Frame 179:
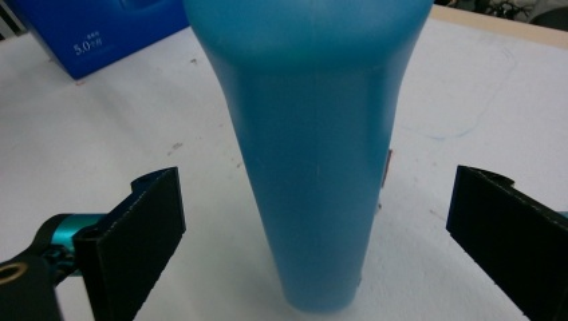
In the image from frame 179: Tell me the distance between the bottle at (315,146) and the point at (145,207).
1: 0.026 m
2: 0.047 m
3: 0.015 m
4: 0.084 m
2

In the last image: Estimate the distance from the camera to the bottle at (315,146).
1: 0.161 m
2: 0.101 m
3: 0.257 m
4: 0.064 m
4

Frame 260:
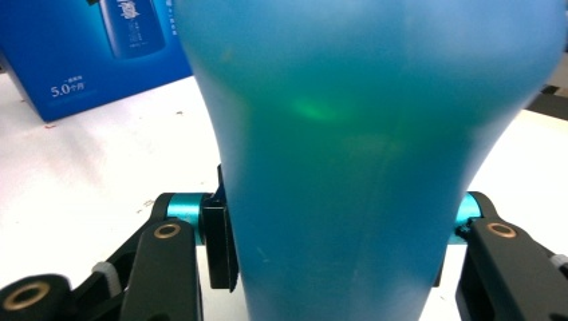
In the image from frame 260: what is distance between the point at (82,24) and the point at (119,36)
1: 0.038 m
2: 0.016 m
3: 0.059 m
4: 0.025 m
1

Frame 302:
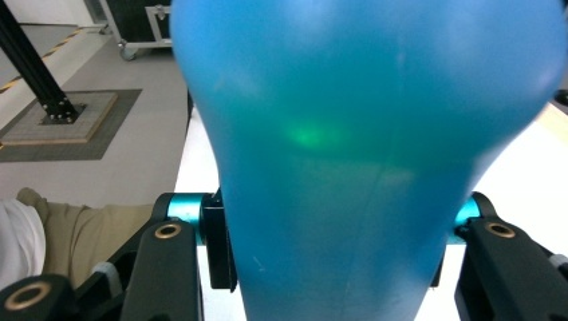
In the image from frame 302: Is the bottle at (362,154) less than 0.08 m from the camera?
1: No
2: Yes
2

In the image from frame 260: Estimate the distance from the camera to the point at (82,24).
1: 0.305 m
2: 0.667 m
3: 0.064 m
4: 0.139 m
1

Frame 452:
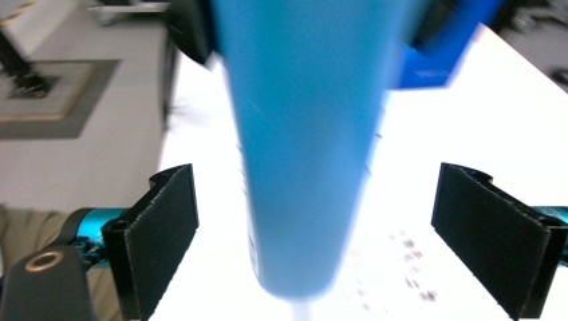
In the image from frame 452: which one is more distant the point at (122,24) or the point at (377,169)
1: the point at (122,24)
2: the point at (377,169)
1

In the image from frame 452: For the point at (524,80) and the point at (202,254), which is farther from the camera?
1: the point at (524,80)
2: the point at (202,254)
1

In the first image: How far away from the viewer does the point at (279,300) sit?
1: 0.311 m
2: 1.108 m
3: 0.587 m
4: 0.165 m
4

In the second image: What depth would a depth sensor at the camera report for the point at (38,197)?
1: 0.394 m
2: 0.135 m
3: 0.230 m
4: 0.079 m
3

